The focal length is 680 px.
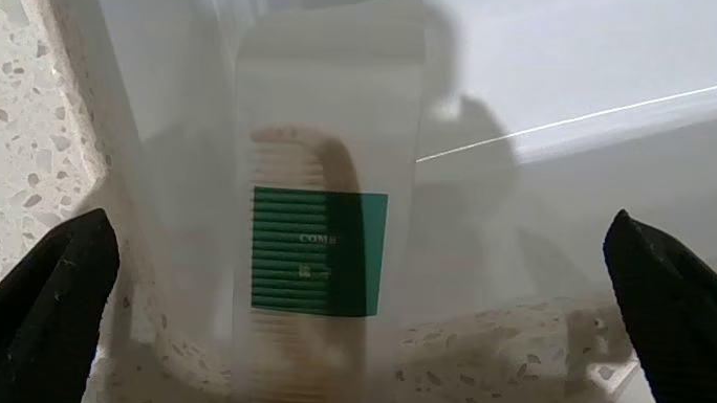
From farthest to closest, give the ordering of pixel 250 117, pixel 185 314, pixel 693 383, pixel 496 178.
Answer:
1. pixel 496 178
2. pixel 185 314
3. pixel 250 117
4. pixel 693 383

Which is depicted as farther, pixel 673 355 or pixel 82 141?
pixel 82 141

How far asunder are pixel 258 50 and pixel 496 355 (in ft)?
0.29

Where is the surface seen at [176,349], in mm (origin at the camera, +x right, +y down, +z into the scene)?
(-45, 36, 161)

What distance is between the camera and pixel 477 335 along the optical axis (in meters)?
0.16

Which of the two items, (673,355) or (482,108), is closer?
(673,355)

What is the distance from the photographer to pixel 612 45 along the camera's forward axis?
0.897ft

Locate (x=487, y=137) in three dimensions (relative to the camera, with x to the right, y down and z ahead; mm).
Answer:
(50, -24, 274)

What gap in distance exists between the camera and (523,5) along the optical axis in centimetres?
27.0

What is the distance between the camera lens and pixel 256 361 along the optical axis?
15.6cm

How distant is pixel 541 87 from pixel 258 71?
0.16m

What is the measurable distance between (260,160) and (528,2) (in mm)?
164

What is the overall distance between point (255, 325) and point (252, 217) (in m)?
0.03

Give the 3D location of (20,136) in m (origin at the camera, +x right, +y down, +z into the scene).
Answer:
(-0.074, -0.014, 0.144)

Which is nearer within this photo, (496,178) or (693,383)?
(693,383)

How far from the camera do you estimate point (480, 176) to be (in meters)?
0.25

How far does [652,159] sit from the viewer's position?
0.25m

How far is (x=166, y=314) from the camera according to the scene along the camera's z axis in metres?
0.16

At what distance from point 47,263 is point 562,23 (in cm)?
22.5

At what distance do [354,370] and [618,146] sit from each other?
161mm

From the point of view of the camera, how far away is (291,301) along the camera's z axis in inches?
5.95

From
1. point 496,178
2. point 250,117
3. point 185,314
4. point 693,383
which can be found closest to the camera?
point 693,383

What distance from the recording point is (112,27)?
16.8 centimetres
